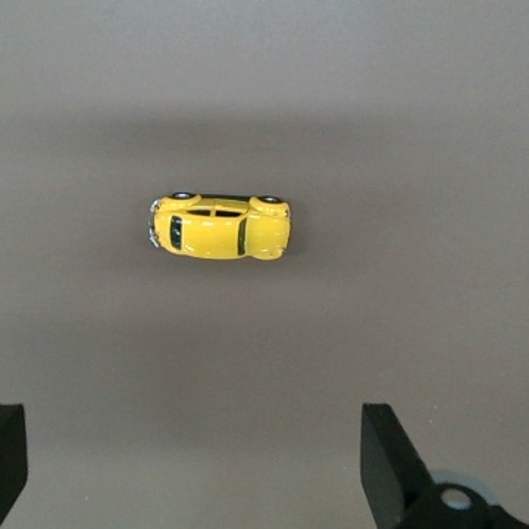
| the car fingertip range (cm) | 25.9 |
